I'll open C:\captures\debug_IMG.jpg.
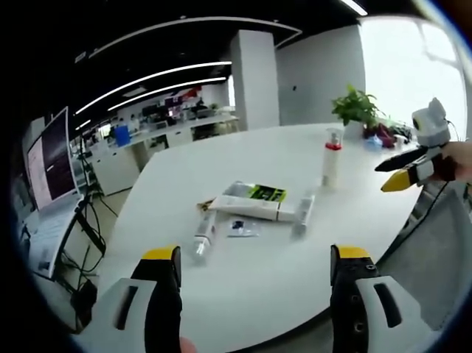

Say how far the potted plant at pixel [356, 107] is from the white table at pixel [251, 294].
~42.9 inches.
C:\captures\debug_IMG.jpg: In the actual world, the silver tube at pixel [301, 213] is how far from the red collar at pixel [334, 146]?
~7.4 inches.
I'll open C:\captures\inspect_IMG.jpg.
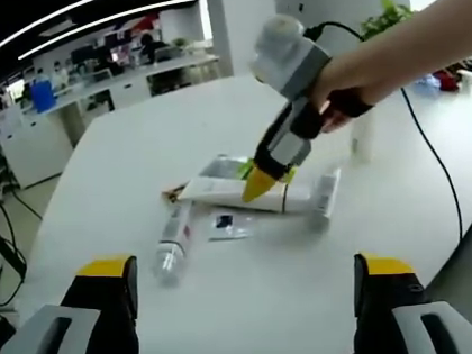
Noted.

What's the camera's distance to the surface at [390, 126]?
~18.7 inches.
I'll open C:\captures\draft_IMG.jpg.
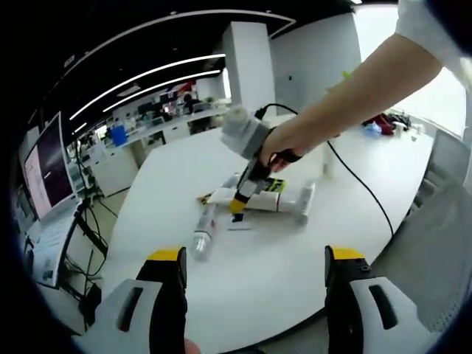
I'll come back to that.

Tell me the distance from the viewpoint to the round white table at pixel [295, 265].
~8.2 inches.
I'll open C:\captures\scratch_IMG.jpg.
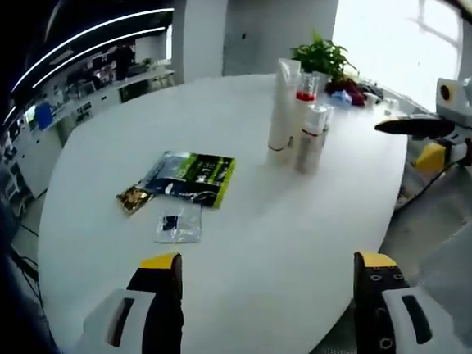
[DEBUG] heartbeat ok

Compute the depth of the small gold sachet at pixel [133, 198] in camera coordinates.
~10.0 inches.
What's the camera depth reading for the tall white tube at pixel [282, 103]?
~9.3 inches.
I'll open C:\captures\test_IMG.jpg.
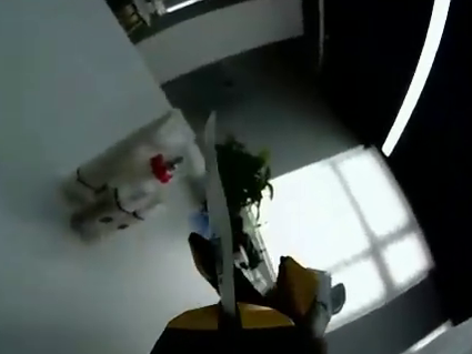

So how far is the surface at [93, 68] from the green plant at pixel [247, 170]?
~30.2 inches.
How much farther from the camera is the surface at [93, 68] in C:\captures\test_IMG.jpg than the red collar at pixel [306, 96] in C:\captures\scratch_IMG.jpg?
7.6 inches.
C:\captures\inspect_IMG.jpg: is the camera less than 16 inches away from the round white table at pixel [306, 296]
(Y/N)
Y.
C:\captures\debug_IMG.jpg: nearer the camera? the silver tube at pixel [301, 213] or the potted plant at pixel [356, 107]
The silver tube.
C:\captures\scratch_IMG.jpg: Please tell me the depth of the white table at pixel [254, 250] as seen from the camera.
~7.6 inches.
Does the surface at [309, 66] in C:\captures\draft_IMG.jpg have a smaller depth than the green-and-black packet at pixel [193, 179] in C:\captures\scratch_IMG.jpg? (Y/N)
N.
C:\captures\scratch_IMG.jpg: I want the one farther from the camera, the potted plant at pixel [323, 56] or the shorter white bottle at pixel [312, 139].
The potted plant.
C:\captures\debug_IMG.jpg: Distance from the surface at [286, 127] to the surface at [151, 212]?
~46.6 inches.
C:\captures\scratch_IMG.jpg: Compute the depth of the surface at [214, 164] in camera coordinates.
~12.4 inches.
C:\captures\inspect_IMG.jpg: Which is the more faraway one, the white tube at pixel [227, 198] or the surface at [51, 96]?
The surface at [51, 96].
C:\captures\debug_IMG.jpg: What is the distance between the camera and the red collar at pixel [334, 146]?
~13.2 inches.
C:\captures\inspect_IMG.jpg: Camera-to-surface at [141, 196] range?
~15.9 inches.
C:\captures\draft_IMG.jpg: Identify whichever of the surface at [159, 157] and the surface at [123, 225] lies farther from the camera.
The surface at [159, 157].
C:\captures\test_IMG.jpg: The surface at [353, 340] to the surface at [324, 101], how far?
~115.2 inches.
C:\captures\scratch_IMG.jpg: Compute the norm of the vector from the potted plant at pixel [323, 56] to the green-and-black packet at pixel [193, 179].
~37.6 inches.
